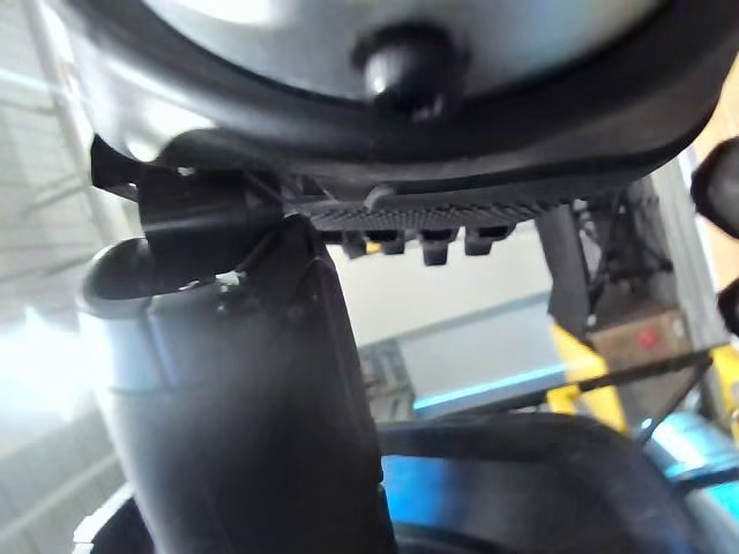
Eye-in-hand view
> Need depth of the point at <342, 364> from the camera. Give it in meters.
0.071 meters
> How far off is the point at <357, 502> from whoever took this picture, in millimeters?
73 millimeters
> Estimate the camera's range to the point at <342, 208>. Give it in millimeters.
75 millimeters
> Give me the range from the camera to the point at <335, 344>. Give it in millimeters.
69 millimeters
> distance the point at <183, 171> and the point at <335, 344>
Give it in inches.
1.6 inches
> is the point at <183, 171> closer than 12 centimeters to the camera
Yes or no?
Yes
